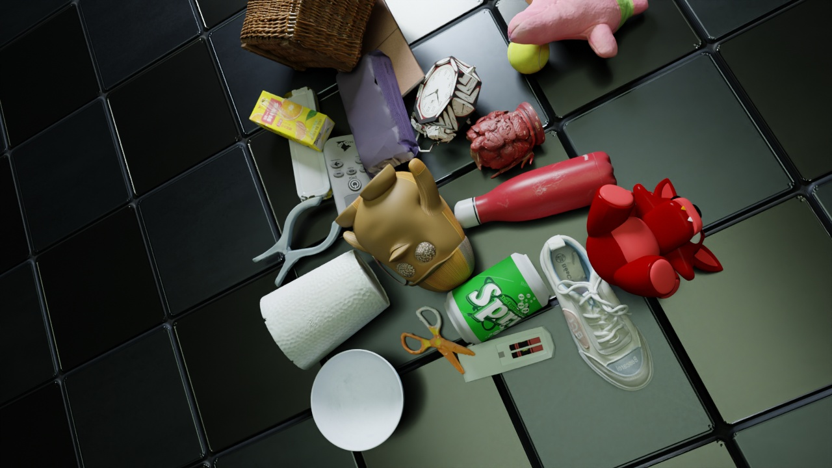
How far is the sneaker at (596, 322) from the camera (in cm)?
83.1
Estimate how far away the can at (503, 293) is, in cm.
87.1
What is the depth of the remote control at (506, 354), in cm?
88.4
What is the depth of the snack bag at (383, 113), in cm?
97.2
